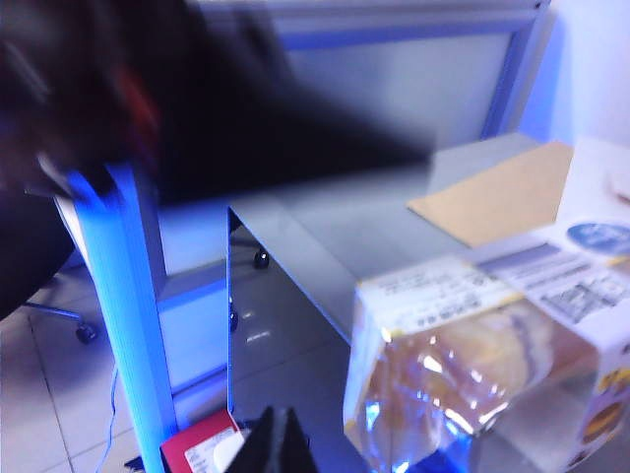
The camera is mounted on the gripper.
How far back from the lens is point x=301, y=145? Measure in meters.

0.131

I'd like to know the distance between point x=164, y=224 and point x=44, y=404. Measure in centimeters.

99.2

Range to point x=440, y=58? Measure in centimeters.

56.4

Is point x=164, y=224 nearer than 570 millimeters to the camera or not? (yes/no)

yes

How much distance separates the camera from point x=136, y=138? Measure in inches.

4.7

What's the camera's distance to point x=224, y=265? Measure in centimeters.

52.0

